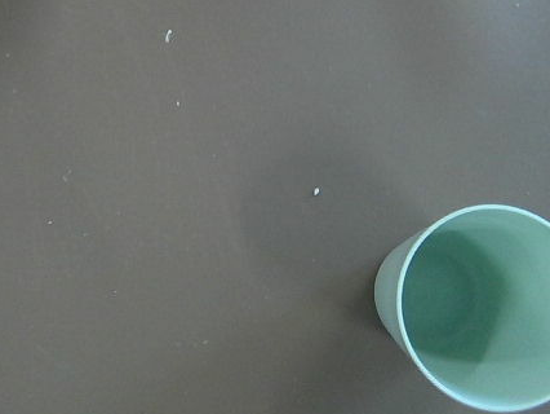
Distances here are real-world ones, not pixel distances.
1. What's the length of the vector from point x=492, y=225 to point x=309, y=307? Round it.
Approx. 0.10 m.
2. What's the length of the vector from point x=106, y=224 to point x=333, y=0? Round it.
Approx. 0.17 m.
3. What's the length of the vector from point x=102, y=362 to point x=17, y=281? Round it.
Approx. 0.06 m.
